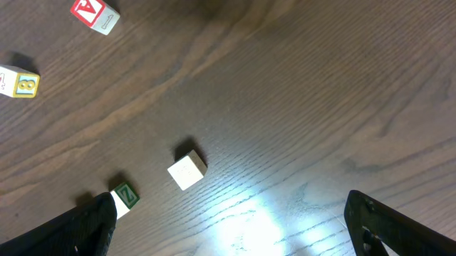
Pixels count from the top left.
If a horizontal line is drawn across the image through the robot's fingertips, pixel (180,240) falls below it.
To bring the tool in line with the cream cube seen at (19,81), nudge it left.
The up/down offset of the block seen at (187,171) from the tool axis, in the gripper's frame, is 7.8 cm down.
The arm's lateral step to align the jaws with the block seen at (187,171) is 4.3 cm to the left.
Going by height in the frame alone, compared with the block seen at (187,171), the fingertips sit lower.
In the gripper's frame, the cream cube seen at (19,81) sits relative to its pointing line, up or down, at 1.0 cm up.
